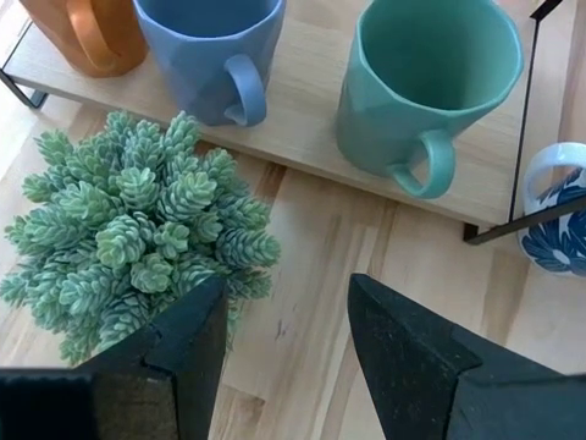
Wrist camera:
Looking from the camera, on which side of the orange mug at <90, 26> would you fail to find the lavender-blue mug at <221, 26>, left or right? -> Left
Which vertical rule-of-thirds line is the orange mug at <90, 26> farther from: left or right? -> Right
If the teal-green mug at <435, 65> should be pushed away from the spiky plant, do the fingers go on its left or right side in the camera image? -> Left
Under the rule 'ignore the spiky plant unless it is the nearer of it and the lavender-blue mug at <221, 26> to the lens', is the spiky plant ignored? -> No
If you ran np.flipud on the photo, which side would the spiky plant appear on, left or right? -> Left
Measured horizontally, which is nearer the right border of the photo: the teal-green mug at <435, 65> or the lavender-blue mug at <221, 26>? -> The teal-green mug
